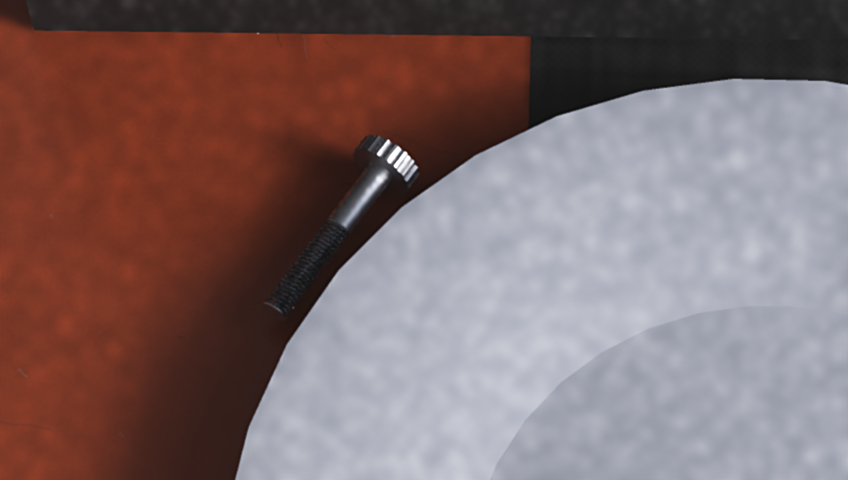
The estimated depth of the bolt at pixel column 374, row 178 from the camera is 586 millimetres.
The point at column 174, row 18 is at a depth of 608 millimetres.
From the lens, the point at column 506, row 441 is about 565 millimetres away.
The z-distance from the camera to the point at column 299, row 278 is 577 millimetres.
